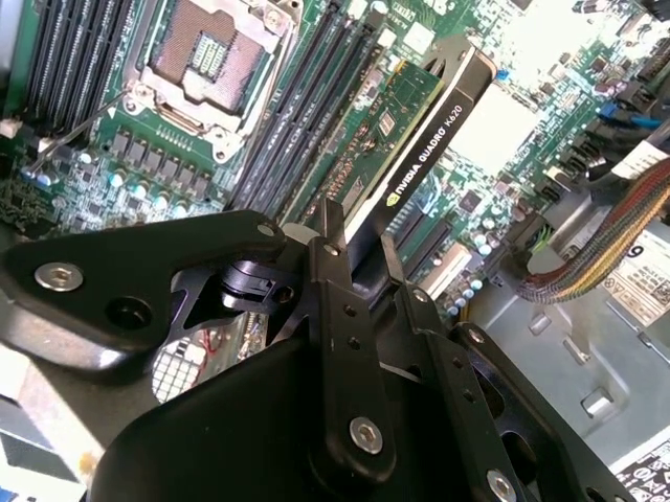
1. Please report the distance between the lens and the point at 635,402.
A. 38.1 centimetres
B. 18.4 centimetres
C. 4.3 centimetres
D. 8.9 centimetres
B.
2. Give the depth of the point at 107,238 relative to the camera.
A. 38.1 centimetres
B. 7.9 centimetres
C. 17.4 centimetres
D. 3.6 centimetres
B.
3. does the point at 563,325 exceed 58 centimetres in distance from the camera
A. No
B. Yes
A.
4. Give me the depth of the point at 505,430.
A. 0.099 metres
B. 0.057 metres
A.
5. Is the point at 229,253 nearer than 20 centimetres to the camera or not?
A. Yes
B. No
A.
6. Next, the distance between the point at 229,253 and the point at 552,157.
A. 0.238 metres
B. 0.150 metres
A.
